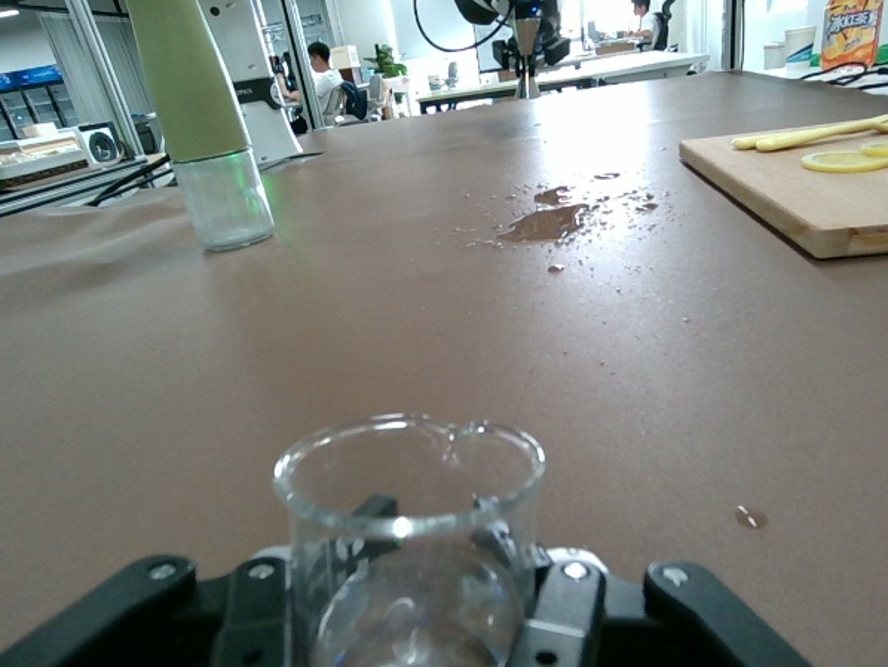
(1) Give the straight-line distance between the small spout at [472, 431] and the tool tip.
Solution: Close to 3.3 cm.
